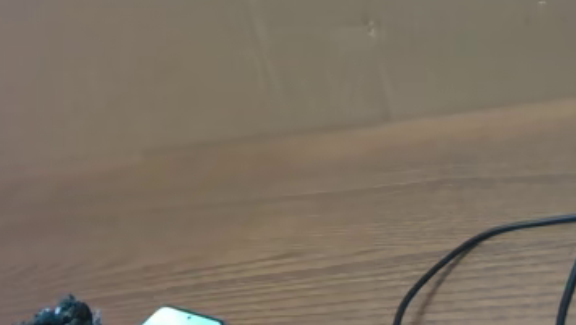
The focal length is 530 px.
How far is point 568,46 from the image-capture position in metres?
0.532

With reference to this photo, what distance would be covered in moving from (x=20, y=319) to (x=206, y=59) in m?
0.363

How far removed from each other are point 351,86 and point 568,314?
0.405m

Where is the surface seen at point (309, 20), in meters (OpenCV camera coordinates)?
(0.028, -0.172, 0.631)

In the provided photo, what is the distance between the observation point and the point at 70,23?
0.764 meters

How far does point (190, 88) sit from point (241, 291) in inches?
14.91

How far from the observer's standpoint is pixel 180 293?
0.467 metres

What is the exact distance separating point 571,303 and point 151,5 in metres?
0.602

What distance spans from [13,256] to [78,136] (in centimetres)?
26.9

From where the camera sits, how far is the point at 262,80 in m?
0.694

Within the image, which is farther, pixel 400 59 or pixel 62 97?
pixel 62 97

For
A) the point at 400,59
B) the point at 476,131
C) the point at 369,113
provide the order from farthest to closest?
the point at 369,113
the point at 400,59
the point at 476,131

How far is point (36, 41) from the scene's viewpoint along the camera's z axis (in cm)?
80.0

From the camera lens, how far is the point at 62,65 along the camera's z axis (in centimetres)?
80.4

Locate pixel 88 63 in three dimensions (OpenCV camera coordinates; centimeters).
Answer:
(-27.8, -14.1, 78.7)

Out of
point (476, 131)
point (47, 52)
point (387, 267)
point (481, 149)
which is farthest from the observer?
point (47, 52)

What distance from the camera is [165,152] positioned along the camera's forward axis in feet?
2.622

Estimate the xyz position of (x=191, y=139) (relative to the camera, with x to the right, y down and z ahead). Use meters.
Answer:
(-0.134, -0.033, 0.785)

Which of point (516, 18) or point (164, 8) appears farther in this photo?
point (164, 8)

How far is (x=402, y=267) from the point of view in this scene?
15.76 inches

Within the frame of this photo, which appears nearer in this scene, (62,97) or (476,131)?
(476,131)

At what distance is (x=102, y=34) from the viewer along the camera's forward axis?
2.470ft

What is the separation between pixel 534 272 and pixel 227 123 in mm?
493
